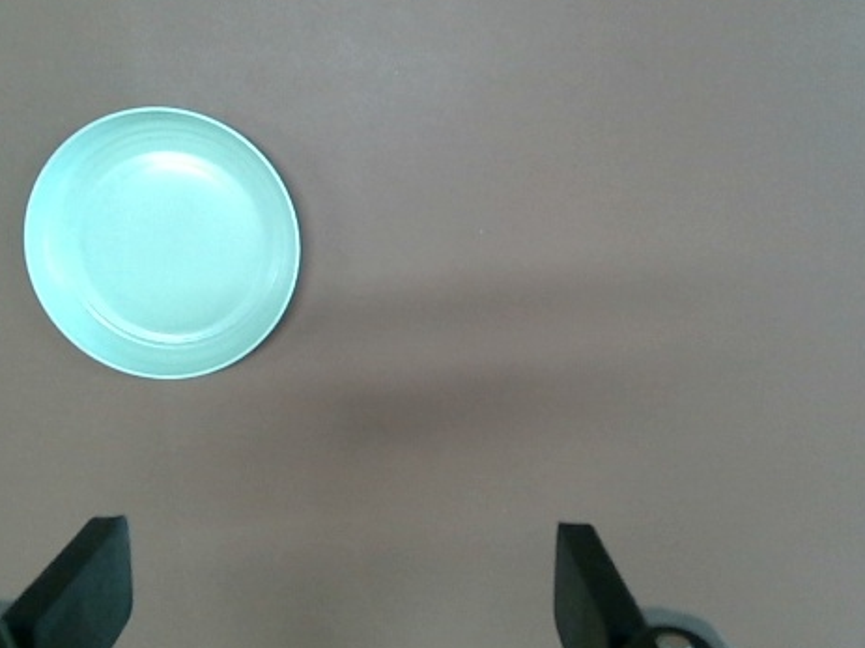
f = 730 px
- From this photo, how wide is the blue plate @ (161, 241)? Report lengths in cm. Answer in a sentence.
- The span of the blue plate @ (161, 241) from edge to edge is 19.7cm.
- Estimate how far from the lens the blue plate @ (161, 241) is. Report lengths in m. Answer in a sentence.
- The camera is separated from the blue plate @ (161, 241) by 0.540m.
